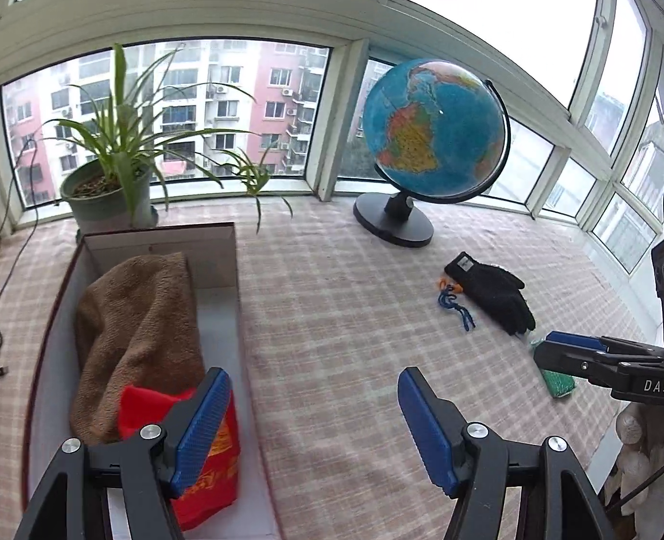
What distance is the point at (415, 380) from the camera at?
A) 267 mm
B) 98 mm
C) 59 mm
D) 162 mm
B) 98 mm
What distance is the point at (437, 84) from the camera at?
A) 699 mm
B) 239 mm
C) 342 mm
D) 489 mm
C) 342 mm
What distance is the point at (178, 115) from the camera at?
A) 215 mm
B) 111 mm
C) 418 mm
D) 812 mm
C) 418 mm
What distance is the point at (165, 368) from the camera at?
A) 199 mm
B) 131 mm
A) 199 mm
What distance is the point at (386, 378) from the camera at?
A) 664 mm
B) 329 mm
B) 329 mm
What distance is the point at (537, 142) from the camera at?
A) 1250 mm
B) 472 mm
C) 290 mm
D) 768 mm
D) 768 mm
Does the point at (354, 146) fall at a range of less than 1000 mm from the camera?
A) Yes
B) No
A) Yes
